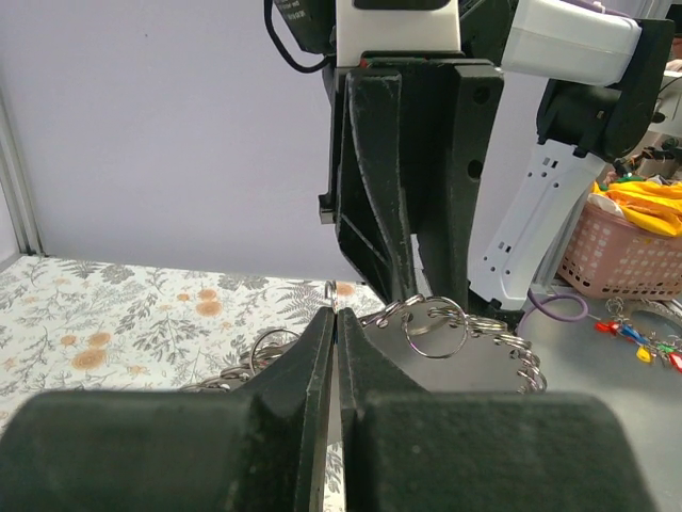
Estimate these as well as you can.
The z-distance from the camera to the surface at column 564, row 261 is 86.5 centimetres.
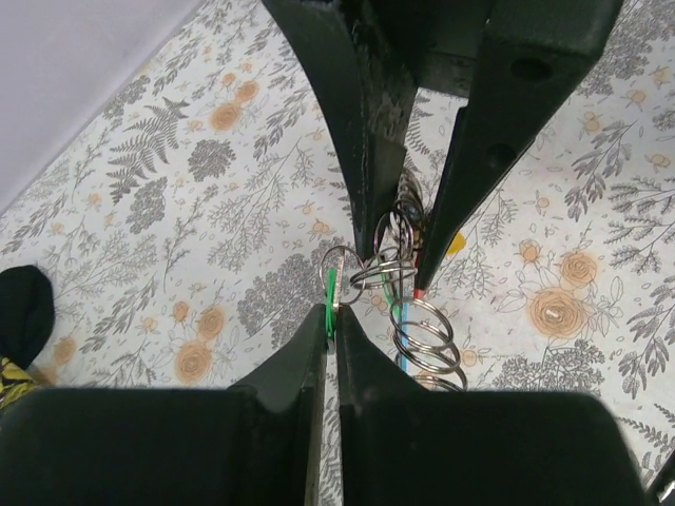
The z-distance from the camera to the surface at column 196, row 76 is 53.1 centimetres.
